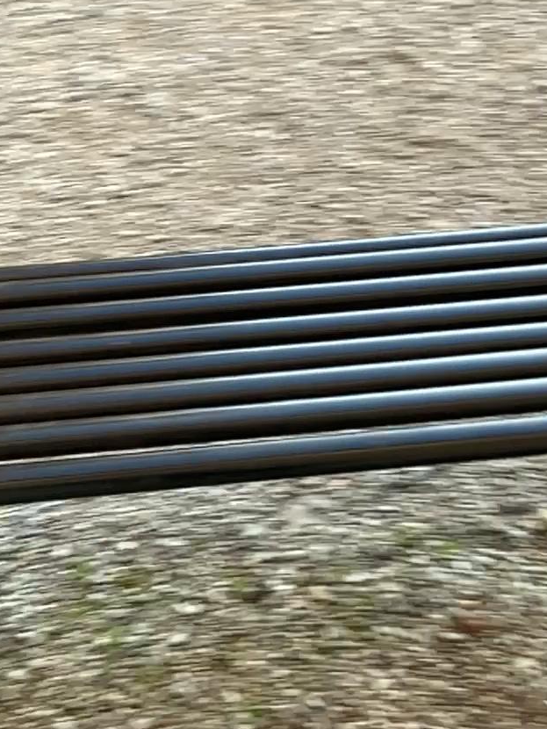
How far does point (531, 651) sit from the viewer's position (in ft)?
6.55

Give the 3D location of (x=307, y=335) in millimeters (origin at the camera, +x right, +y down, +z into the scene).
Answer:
(46, -40, 1871)

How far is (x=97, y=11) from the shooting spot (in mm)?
4114

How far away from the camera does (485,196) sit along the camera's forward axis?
308 cm

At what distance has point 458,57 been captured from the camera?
369 centimetres

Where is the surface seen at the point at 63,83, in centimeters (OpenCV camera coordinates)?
(-56, -74, 371)

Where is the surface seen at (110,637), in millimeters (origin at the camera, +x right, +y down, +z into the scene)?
(-240, 403, 2097)

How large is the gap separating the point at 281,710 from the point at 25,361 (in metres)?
0.60

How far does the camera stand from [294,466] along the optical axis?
1660 mm

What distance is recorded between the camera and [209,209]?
3.12 meters

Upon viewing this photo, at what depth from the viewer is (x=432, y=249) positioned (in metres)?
2.08

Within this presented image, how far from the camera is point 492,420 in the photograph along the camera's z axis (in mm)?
1688

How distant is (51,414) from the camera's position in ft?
5.79
